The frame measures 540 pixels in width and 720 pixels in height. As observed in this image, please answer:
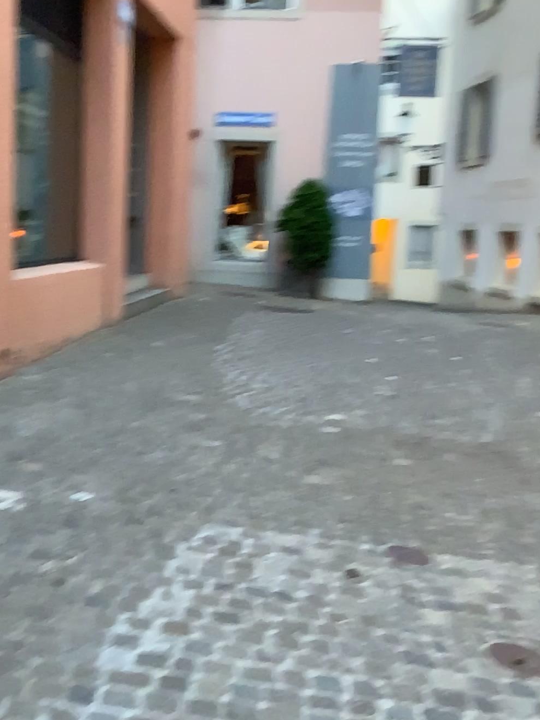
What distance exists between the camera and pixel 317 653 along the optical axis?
8.92 feet

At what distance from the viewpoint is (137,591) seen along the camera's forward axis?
9.66ft

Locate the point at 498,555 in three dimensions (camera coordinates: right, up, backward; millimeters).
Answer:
(957, -818, -3757)

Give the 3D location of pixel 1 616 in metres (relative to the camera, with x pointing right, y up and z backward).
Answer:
(-0.82, -0.78, -2.66)

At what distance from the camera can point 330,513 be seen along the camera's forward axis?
3.98 metres

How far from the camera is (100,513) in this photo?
11.8 ft

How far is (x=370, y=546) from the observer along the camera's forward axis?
3653 millimetres

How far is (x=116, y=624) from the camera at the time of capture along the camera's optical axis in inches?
106

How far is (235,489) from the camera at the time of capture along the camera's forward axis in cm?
416

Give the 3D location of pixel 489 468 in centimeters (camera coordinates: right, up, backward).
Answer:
(123, -61, -499)

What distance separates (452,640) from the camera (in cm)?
293

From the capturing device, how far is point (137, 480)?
408 cm
